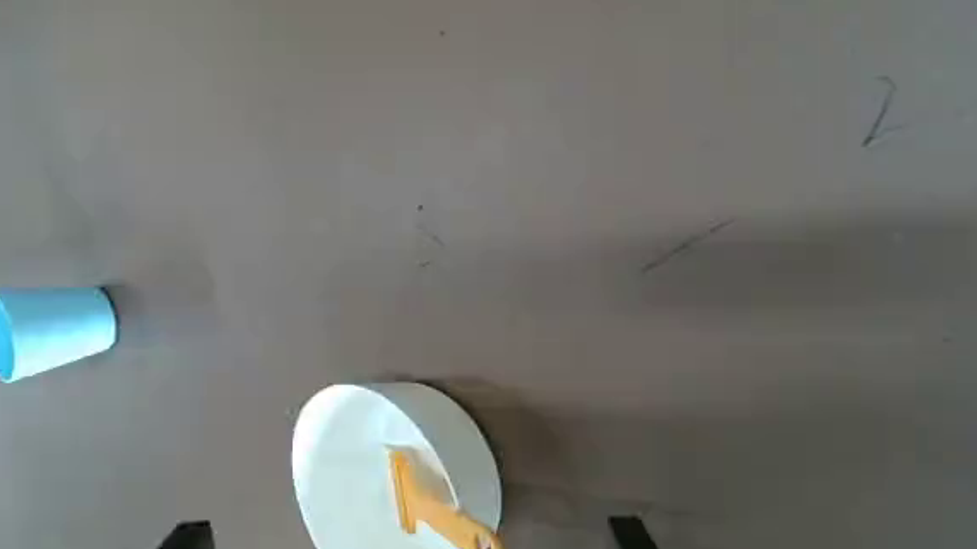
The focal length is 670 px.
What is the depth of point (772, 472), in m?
0.24
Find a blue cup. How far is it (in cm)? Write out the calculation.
Pixel: (36, 330)
Endpoints: (39, 290), (58, 365)
Size in the image = √((58 − 39)² + (365 − 290)²) = 77 px
Real size ≈ 6.3 cm
Distance from the camera = focal length × real size ÷ size in the image = 670 × 6.3 ÷ 77 = 54.8 cm
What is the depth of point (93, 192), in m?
0.56
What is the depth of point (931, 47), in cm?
19.0
